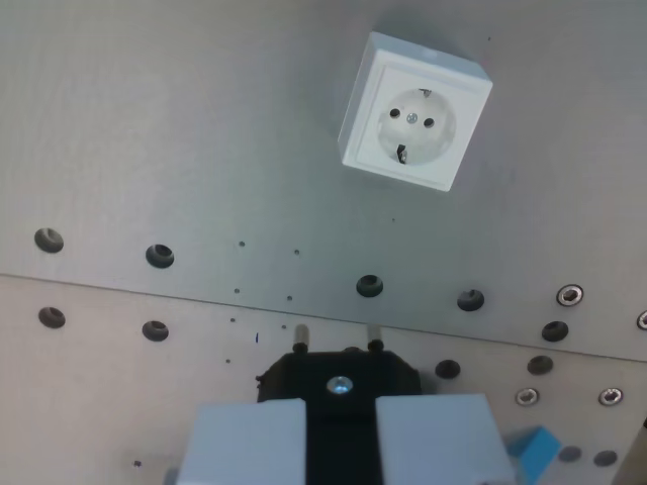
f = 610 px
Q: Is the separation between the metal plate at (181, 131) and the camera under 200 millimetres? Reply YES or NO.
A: NO
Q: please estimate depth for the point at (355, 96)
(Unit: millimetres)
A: 333
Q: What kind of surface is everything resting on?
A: A grey metal surface with drilled holes
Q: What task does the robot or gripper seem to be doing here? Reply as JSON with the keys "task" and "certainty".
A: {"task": "possibly approaching or inspecting the white power socket, with nothing plugged into it yet", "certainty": "low"}
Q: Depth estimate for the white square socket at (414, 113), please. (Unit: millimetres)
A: 323
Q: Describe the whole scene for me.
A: The camera looks down past a black gripper with pale, blurry fingers at a grey metal surface with holes and a seam running across it. A white square power socket sits at a tilt towards the top right. A bright blue object is partly visible near the bottom right, beside the gripper.
